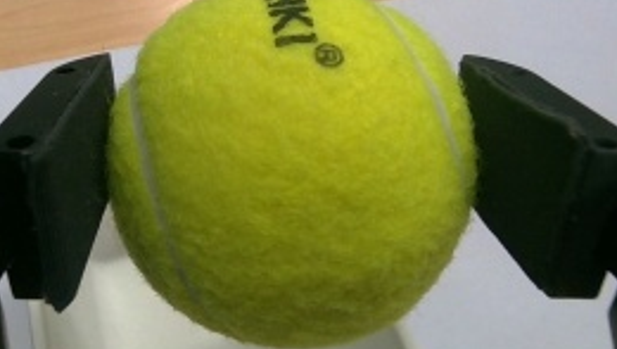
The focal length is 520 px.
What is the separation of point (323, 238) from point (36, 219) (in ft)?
0.124

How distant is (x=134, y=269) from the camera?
0.235 m

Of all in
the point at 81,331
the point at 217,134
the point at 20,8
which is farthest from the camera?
the point at 20,8

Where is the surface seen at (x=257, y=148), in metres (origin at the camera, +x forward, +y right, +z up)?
(0.060, -0.006, 0.003)

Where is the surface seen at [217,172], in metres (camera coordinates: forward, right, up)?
(0.061, -0.011, 0.000)

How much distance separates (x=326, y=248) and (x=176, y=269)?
2.0cm

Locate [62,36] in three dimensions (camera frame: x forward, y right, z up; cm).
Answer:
(33.1, -16.8, 9.4)

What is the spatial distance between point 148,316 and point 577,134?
19.9 centimetres

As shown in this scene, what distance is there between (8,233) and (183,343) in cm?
16.8

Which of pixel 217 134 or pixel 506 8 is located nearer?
pixel 217 134

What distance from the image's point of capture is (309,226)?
0.203 ft

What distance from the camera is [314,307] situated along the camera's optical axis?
2.61 inches

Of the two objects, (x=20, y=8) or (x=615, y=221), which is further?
(x=20, y=8)

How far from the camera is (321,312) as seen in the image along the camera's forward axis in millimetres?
67

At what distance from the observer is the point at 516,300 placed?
10.21 inches

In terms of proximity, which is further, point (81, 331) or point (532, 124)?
point (81, 331)

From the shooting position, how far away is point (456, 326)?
0.813 ft

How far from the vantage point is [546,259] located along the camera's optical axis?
0.079 metres

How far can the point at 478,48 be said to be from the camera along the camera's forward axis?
34.5cm

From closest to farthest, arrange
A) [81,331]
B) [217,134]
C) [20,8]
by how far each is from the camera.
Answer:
1. [217,134]
2. [81,331]
3. [20,8]

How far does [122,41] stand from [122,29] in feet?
0.037

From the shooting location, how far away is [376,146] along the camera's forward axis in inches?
2.46

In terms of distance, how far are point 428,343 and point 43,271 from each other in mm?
204
